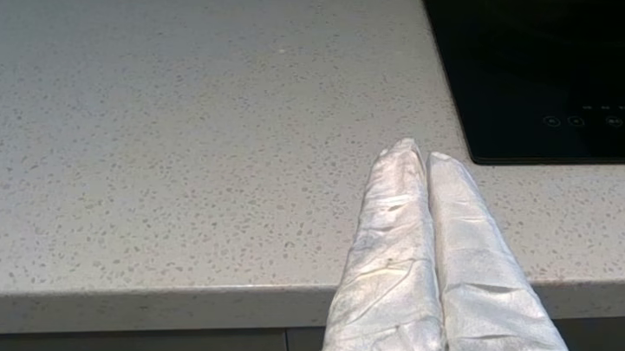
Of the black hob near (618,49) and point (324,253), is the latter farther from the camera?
nope

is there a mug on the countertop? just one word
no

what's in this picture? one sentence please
two gripper fingers wrapped in whitish material are over a pale speckled countertop, with part of a glossy black hob at the top right.

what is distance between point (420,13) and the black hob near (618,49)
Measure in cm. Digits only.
19.7

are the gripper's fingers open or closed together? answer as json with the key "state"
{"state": "closed together"}

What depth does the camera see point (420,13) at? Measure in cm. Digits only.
58.1

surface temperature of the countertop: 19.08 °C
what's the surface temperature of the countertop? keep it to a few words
19.08 °C

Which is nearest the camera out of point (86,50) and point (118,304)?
point (118,304)

